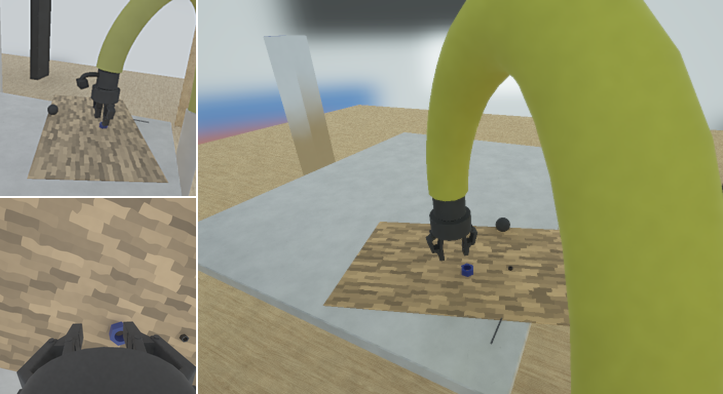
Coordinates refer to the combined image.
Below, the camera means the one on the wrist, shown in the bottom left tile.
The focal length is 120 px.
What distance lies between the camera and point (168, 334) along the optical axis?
168 millimetres

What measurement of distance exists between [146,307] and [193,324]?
75mm

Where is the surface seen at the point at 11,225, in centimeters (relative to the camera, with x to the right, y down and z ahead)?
(-9.3, -7.6, 12.5)

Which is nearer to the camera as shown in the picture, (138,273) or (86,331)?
(138,273)

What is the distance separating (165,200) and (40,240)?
0.141 metres

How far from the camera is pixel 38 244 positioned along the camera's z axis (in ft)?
0.429

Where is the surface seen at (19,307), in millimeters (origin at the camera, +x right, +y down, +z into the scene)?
(-102, 15, 151)

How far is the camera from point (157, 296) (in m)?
0.151

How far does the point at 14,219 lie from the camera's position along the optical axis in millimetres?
124

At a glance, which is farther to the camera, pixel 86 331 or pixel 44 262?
pixel 86 331

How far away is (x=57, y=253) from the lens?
0.134m

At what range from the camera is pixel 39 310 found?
15.3 cm

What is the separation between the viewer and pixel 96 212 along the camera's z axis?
0.404 feet

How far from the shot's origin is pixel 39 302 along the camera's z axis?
0.150 metres

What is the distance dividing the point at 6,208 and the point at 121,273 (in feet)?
0.463

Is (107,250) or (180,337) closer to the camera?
(107,250)
